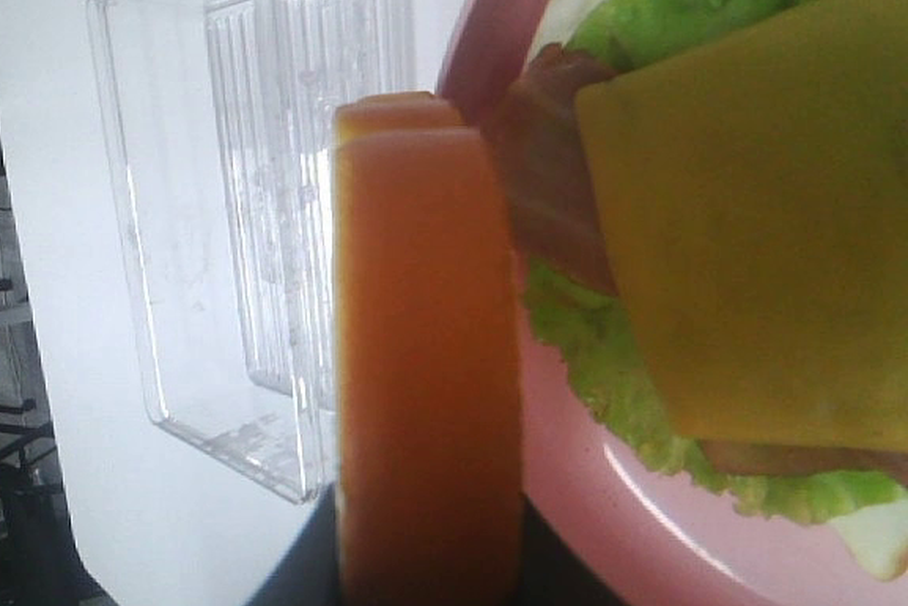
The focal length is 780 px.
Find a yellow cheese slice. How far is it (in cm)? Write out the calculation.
Pixel: (748, 155)
Endpoints: (742, 32), (742, 439)
Apparent size = 439 − 32 = 407 px
True size ≈ 8.0 cm
Depth = focal length × true size ÷ apparent size = 780 × 8.0 ÷ 407 = 15.3 cm
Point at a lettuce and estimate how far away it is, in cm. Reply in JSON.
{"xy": [578, 320], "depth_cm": 19.8}
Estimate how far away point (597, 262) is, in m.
0.18
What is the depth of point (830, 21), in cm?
14.0
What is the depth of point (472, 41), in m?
0.20
